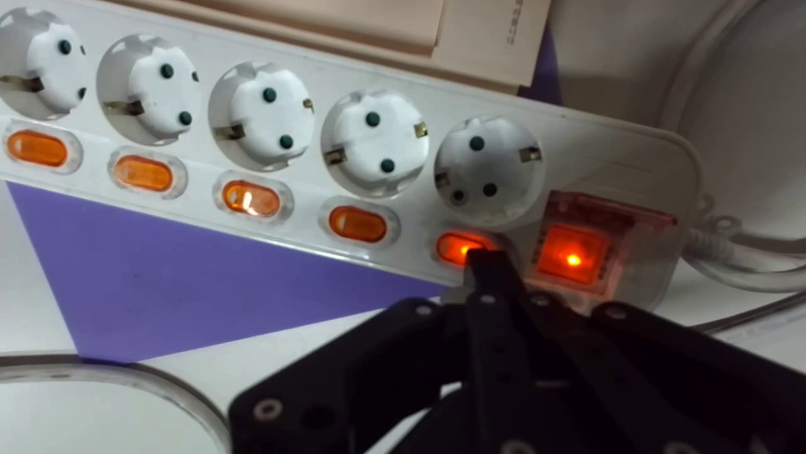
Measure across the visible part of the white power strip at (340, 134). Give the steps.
Physical span ≈ 7.3 cm
Edges: (313, 252), (358, 61)
Span in pixels = √((358 - 313)² + (252 - 61)²) = 196 px
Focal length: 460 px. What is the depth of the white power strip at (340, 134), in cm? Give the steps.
Distance from the camera = focal length × physical span / span in pixels = 460 × 7.3 / 196 = 17.1 cm
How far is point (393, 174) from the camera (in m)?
0.18
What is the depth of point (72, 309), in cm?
23.2
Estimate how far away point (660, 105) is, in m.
0.20
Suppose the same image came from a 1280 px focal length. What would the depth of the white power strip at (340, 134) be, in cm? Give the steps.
Distance from the camera = focal length × physical span / span in pixels = 1280 × 7.3 / 196 = 47.7 cm
